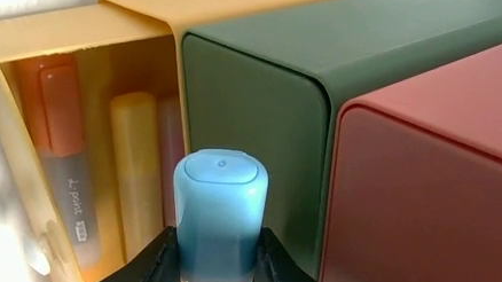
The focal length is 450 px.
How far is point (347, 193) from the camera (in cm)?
11.2
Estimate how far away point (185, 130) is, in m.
0.18
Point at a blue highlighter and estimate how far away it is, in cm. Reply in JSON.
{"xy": [220, 185], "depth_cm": 12.0}
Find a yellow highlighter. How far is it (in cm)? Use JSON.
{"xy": [134, 111], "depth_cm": 22.1}
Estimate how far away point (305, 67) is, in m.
0.11
